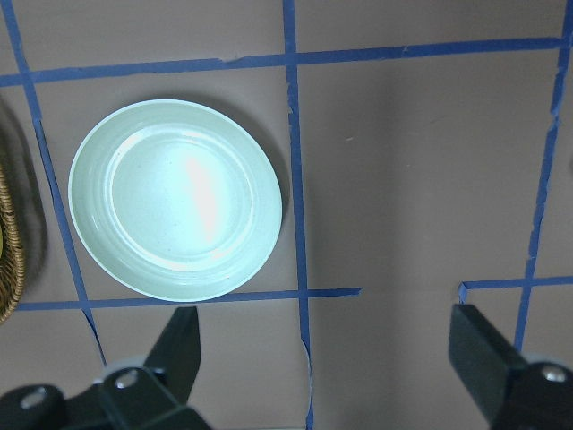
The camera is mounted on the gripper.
The picture puts the spot at (152, 342) at a depth of 47.2 centimetres.
Of the spot at (421, 68) and the spot at (413, 354), the one farther from the camera is the spot at (413, 354).
Looking at the spot at (542, 308) and the spot at (57, 77), what sits nearer the lens is the spot at (57, 77).
The spot at (354, 230) is at a depth of 42.2 centimetres.
The distance between the lens and the spot at (15, 30) is 36.0 centimetres.
